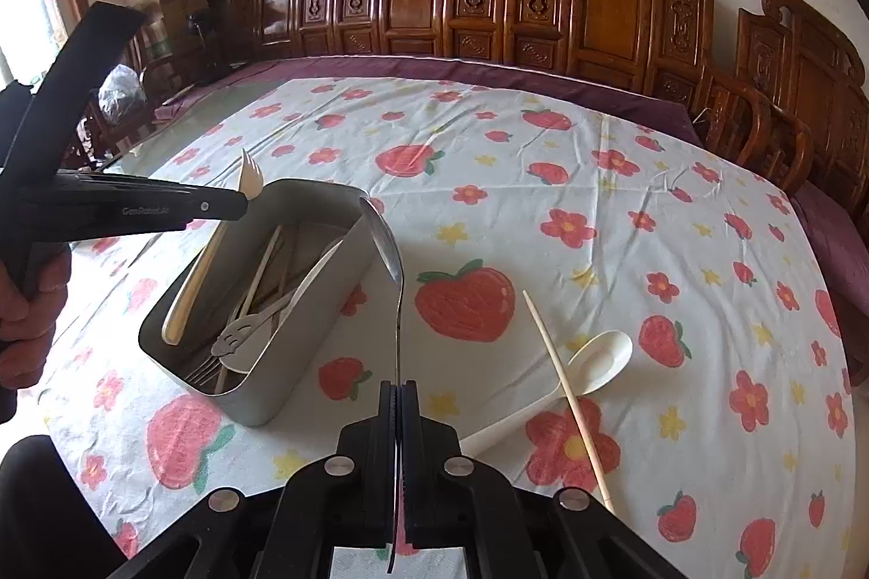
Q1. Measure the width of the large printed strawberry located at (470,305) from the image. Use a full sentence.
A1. A grasp on the large printed strawberry located at (470,305) requires a jaw opening of about 7.9 centimeters.

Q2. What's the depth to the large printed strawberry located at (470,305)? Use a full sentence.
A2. The large printed strawberry located at (470,305) sits 28.5 centimeters from the camera.

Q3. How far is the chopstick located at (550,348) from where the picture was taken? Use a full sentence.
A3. The chopstick located at (550,348) is at a depth of 24.5 centimeters.

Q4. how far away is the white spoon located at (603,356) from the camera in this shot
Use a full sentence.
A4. In this image, the depth of the white spoon located at (603,356) is roughly 22.8 centimeters.

